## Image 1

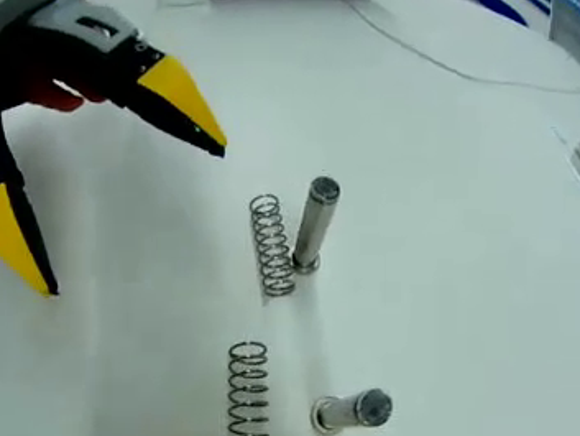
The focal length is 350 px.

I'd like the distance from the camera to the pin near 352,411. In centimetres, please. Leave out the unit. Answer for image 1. 9.1
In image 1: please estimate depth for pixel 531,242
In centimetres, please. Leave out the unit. 21.1
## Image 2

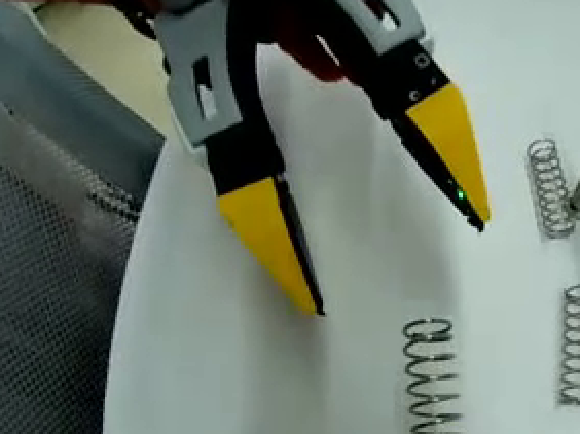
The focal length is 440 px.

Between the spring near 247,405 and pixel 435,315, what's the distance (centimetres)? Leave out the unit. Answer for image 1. 10.7
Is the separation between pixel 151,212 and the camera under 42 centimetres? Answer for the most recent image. yes
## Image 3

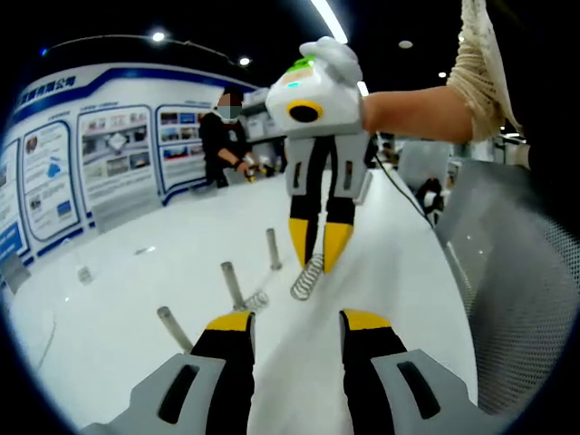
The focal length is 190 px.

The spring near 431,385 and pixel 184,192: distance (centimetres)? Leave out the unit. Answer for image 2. 17.1
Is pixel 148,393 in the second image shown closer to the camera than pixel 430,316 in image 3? no
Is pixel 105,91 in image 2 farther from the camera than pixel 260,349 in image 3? yes
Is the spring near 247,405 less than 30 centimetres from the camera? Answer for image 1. yes
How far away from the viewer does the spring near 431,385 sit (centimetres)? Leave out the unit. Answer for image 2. 15.8
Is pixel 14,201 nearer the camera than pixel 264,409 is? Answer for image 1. yes
